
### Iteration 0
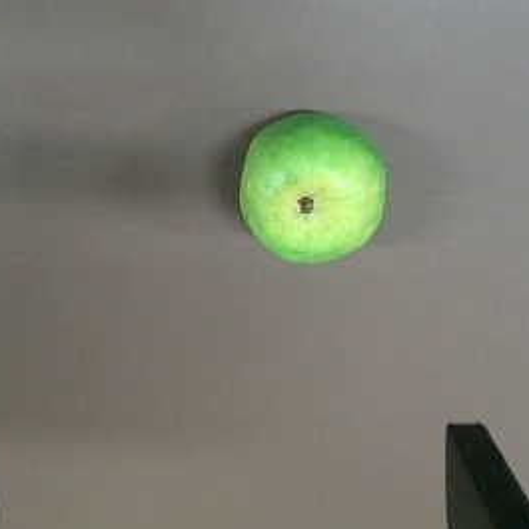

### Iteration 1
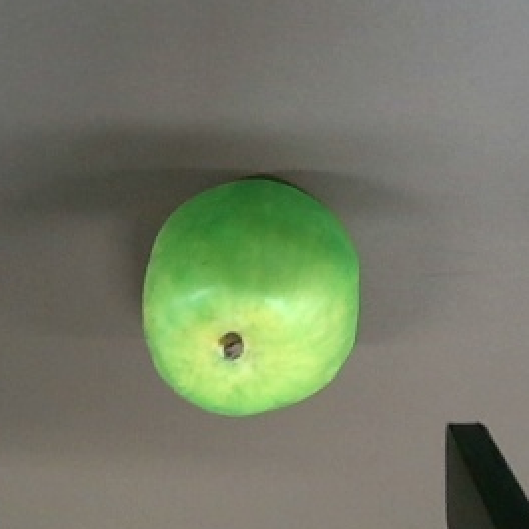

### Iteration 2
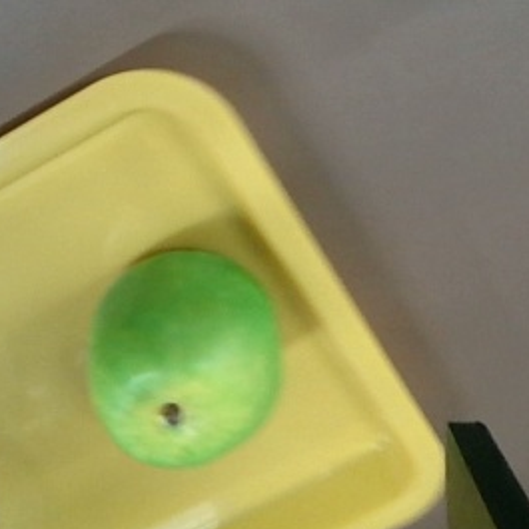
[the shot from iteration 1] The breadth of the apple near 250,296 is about 7cm.
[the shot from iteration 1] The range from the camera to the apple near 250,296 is 25cm.
